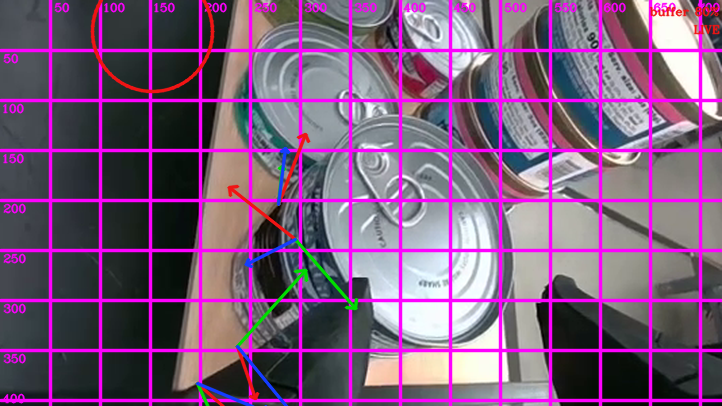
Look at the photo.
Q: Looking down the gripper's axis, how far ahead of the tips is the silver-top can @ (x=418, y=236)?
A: roughly 1.9 in
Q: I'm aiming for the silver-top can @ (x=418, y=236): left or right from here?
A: left
